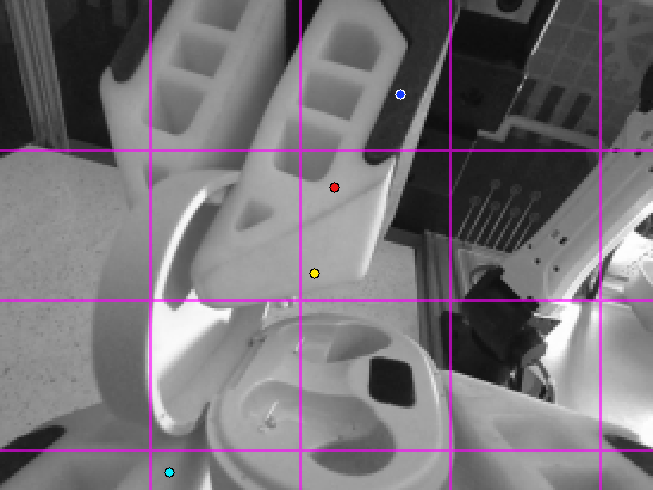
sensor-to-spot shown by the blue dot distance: 7 cm
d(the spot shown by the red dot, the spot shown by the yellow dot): 2 cm
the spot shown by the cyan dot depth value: 6 cm
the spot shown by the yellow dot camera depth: 7 cm
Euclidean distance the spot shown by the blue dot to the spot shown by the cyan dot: 7 cm
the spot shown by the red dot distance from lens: 7 cm
